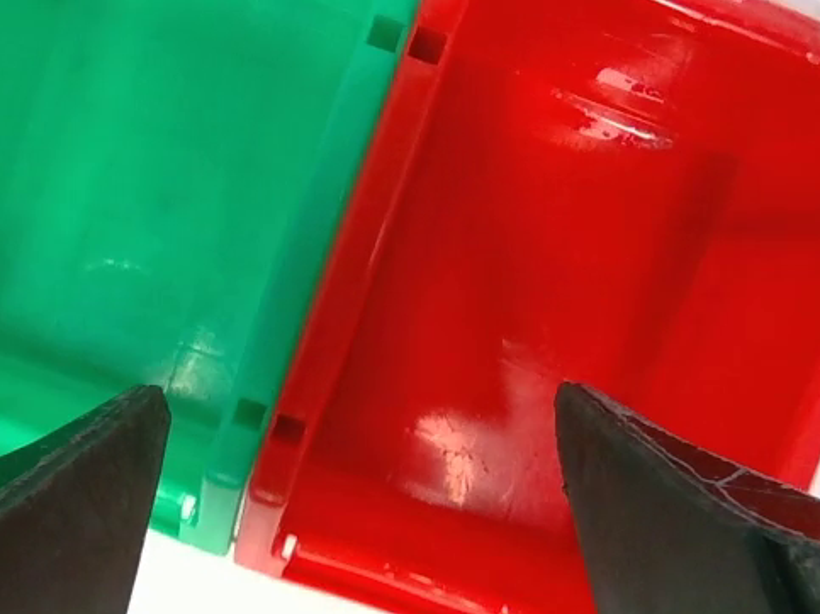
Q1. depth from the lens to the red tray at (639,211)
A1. The red tray sits about 23.5 cm away.

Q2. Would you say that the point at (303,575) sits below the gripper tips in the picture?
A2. Yes.

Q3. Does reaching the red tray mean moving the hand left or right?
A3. Going by the photo, right.

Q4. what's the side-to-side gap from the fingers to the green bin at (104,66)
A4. 8.2 cm left.

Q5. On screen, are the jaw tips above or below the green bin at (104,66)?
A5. The jaw tips appear below the green bin at (104,66) in the 2D image.

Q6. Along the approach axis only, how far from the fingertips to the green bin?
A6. 12.9 cm ahead.

